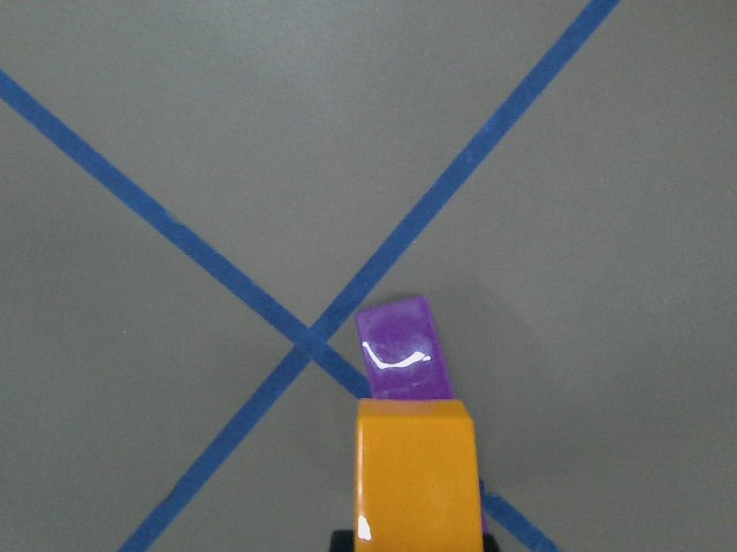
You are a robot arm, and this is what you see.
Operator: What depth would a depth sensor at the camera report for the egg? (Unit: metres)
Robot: Not in view
Operator: Could you estimate how far the purple brick is from the camera? (Unit: metres)
Robot: 0.211 m
Operator: I'd like the distance from the camera to the surface at (139, 300). (Unit: metres)
Robot: 0.240 m
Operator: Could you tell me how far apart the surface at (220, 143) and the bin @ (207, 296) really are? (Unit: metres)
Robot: No bin in view
Operator: Give the depth of the surface at (75, 386) relative to the camera. (Unit: metres)
Robot: 0.242 m
